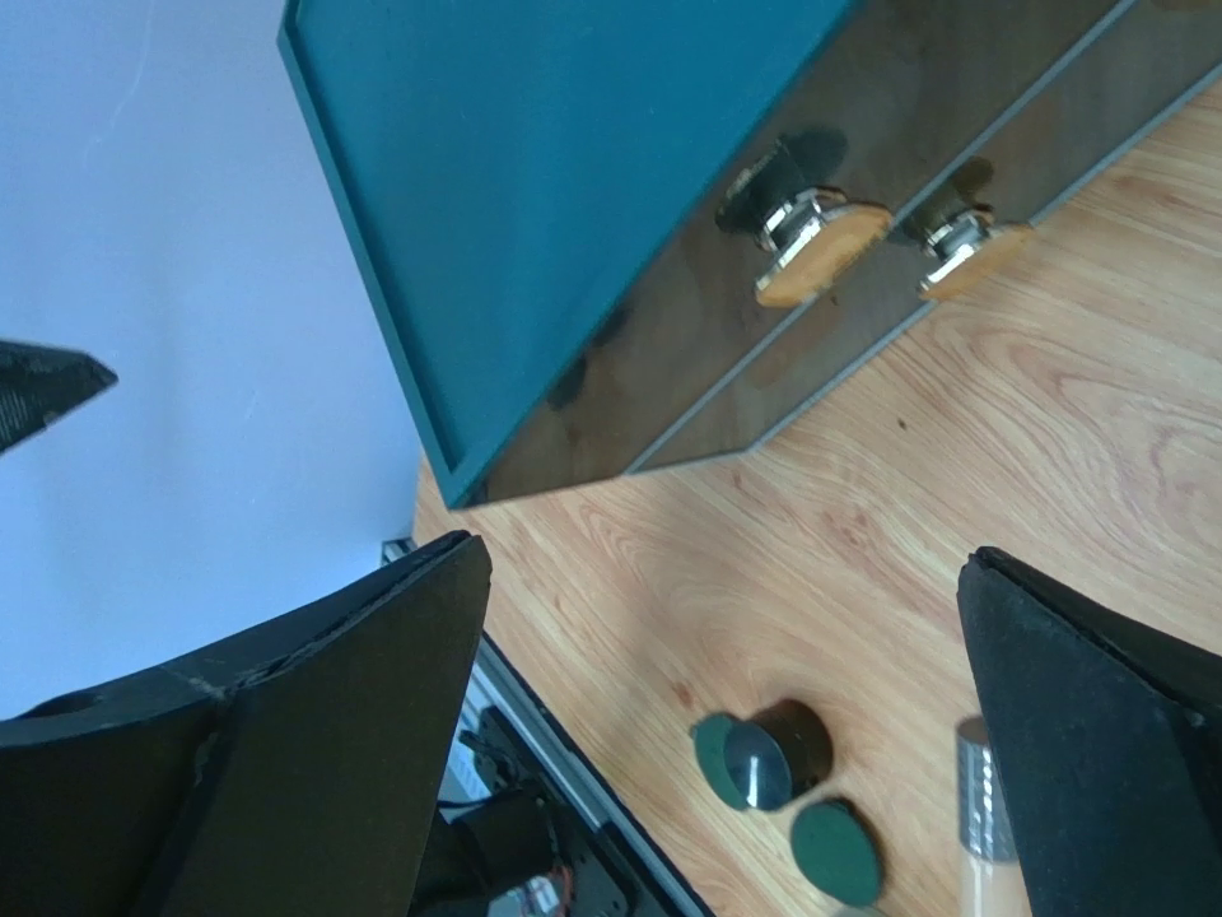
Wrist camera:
Q: How broad is the small shiny knob @ (820, 231)? Answer in a sentence.
A: My estimate is 3.1 centimeters.
Q: Please tell me whether the beige bottle or the small shiny knob @ (820, 231) is farther from the camera. Tell me briefly.
A: Probably the beige bottle.
Q: Please give distance of the small shiny knob @ (820, 231) from the beige bottle @ (990, 870). Tell me briefly.
A: Around 25.2 centimeters.
